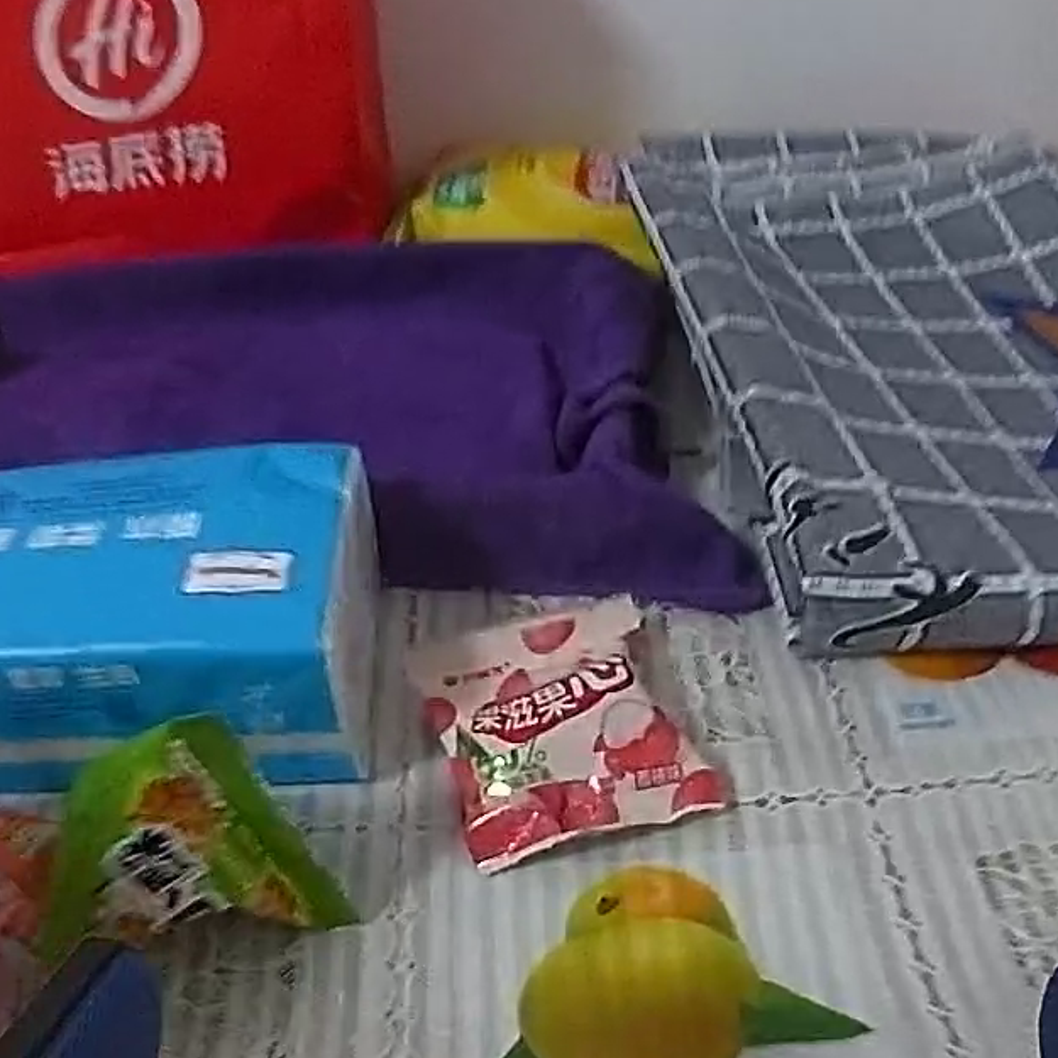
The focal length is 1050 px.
If I want to set a napkin beside the lychee gummy packet at pixel (556, 733) on the side away from the green snack packet at pixel (170, 826), which side of the lychee gummy packet at pixel (556, 733) is that in the image, left or right?

Right

Which direction, as seen by the camera, would carry the green snack packet at pixel (170, 826) toward the lychee gummy packet at pixel (556, 733) rather than away from it: left or right?

Right

If the image is covered over from the top downward, is the blue tissue pack hidden before the green snack packet at pixel (170, 826)?

Yes

Suppose you stand behind the camera facing the same way. Which shoulder, left or right, is the blue tissue pack farther from?

Right

